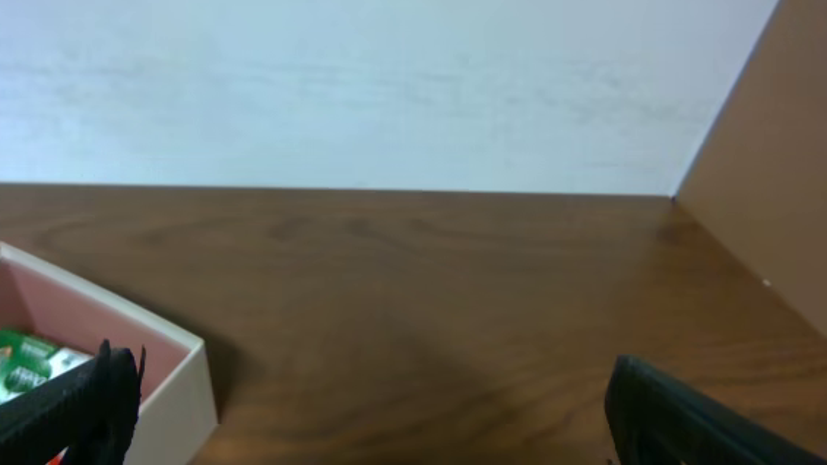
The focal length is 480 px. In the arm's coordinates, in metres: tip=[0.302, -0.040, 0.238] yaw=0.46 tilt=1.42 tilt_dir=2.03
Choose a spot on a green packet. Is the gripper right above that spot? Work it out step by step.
Green packet: pixel (16, 360)
Spot straight below the gripper: below the image
Offset right in the image: about -0.247 m
Offset up in the image: about 0.164 m
Image right, in the arm's axes = (cos(yaw), sin(yaw)) = (cos(0.46), sin(0.46)) = (0.896, 0.444)
Image up, in the arm's axes = (-sin(yaw), cos(yaw)) = (-0.444, 0.896)
Move = offset right * image right + offset up * image up = -0.247 * (0.896, 0.444) + 0.164 * (-0.444, 0.896) = (-0.294, 0.037) m
New position = tip + move = (0.302, -0.040) + (-0.294, 0.037) = (0.008, -0.003) m
Distance to move = sqrt((-0.294)^2 + 0.037^2) = 0.296 m
Lined up (within 0.02 m)? 0.296 >= 0.02, so no
